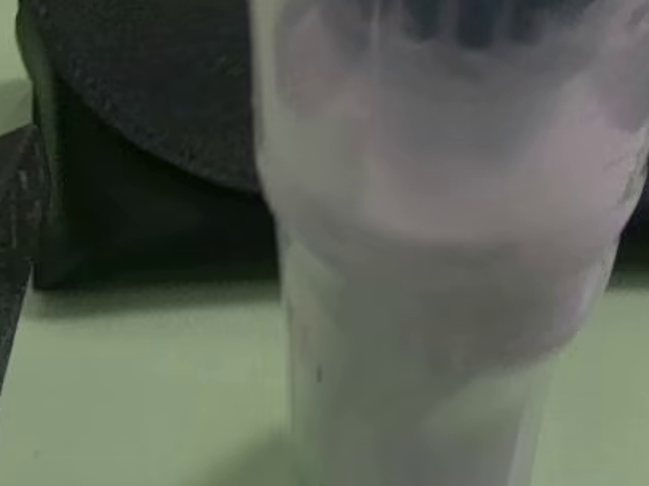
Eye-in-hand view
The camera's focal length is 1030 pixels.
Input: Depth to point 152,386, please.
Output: 0.216 metres.
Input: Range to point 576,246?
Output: 0.100 metres.
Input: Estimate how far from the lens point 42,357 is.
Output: 0.219 metres.
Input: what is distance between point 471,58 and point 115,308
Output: 0.160 metres.
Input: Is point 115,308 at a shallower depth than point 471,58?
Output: No.
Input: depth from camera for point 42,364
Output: 0.218 metres.
